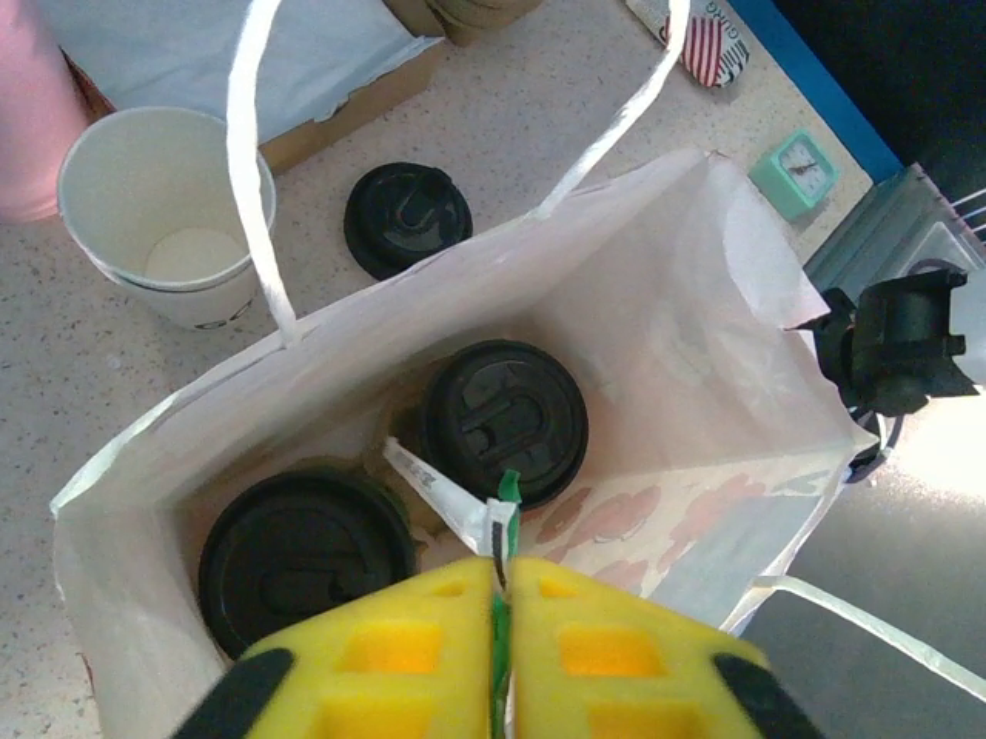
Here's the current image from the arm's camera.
How far forward, along the gripper's axis, is the white paper cup at x=162, y=217 from the tips of the jaws? Roughly 0.270 m.
Find the left/right offset of the white paper cup at x=162, y=217 relative to the tips of the gripper. 0.195 m to the left, roughly.
